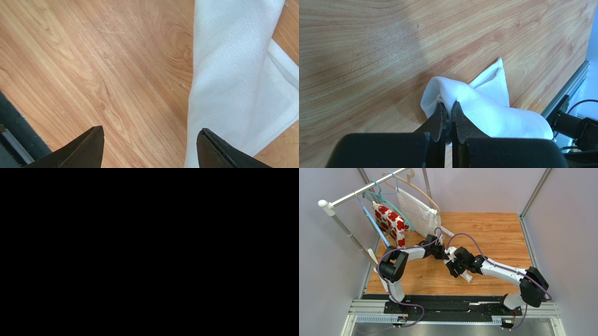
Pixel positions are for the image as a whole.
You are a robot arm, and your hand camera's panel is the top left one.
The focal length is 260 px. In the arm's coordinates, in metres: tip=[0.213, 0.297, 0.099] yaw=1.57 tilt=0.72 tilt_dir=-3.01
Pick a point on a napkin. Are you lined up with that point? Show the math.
Napkin: at (239, 80)
Going straight down, the gripper lands at: (160, 107)
Error right in the image ≈ 0.063 m
Error up in the image ≈ 0.026 m
Image right, in the arm's axes = (cos(yaw), sin(yaw)) = (cos(1.57), sin(1.57)) = (0.001, 1.000)
Image up, in the arm's axes = (-sin(yaw), cos(yaw)) = (-1.000, 0.001)
Move = error right * image right + error up * image up = 0.063 * (0.001, 1.000) + 0.026 * (-1.000, 0.001) = (-0.026, 0.063) m
New position = tip + move = (0.213, 0.297) + (-0.026, 0.063) = (0.187, 0.360) m
Distance to move = sqrt((-0.026)^2 + 0.063^2) = 0.068 m
Lined up (within 0.02 m)? 0.068 >= 0.02, so no
